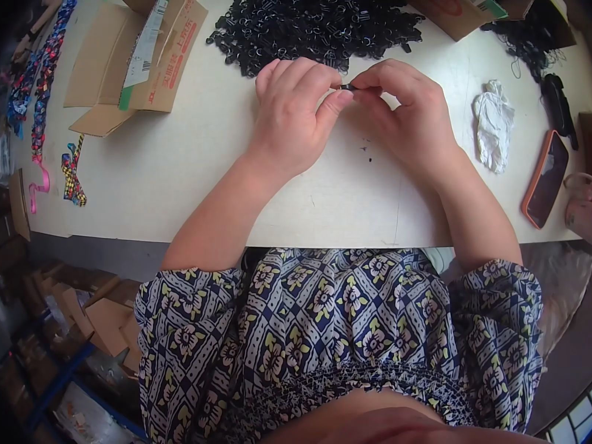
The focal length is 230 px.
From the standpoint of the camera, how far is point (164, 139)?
0.277 metres

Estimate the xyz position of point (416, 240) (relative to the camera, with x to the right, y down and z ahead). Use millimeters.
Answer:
(158, 24, 270)

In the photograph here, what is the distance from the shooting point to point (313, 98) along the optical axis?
0.163m

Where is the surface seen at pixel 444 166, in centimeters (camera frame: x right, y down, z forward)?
(12.8, -4.8, 16.3)

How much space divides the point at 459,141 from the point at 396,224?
0.140m

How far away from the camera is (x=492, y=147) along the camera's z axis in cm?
20.1

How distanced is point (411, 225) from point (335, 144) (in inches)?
5.49

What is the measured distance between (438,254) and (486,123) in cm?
31.6

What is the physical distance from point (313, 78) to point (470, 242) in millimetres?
228

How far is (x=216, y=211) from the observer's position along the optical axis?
0.741 feet

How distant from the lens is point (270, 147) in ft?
0.630

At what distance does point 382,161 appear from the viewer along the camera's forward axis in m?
0.248

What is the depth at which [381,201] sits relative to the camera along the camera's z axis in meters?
0.264

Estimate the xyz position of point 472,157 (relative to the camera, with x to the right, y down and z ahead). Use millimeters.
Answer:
(228, -86, 223)

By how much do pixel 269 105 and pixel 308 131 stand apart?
4.3 cm

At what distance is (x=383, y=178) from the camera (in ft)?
0.836

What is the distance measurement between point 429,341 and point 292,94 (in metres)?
0.262

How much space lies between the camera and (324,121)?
0.596 ft
